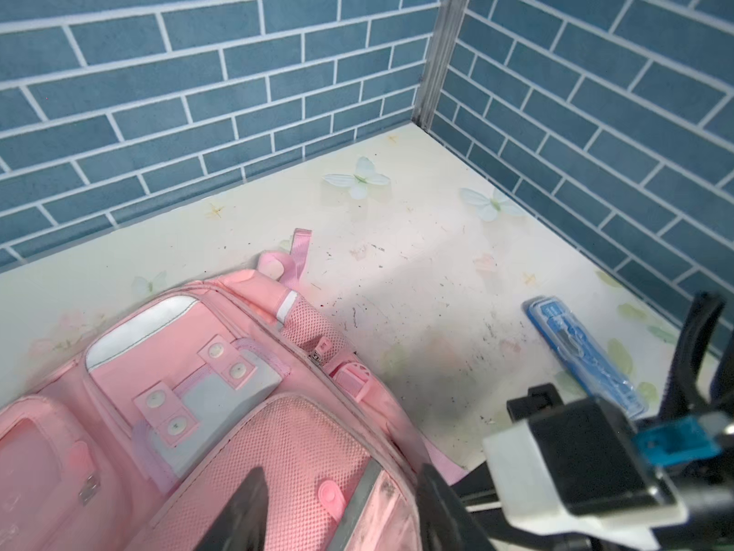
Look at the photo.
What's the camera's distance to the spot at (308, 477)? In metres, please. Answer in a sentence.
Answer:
In this image, the depth of the spot at (308, 477) is roughly 0.198m.
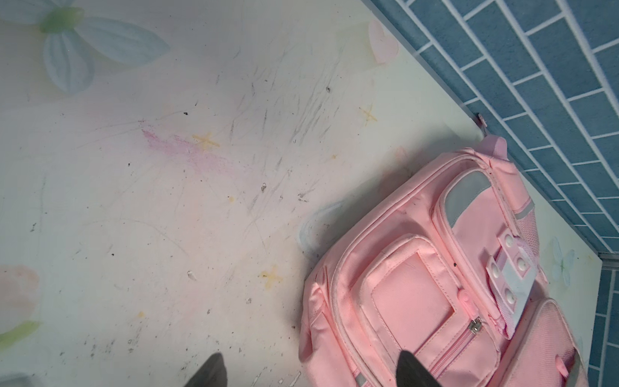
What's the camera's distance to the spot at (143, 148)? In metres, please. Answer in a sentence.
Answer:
In this image, the depth of the spot at (143, 148) is roughly 0.216m.
